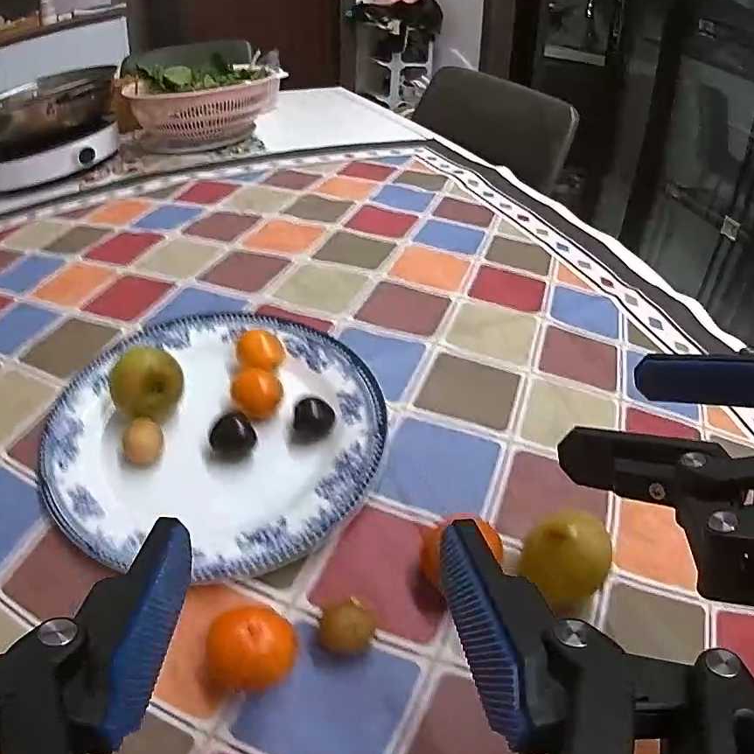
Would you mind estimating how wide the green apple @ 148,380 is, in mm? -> ~47 millimetres.
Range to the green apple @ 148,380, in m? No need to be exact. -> ~0.31 metres.
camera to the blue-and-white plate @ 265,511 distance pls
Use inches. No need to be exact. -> ~11 inches.
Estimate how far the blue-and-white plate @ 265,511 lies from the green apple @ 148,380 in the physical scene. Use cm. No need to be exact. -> ~11 centimetres.
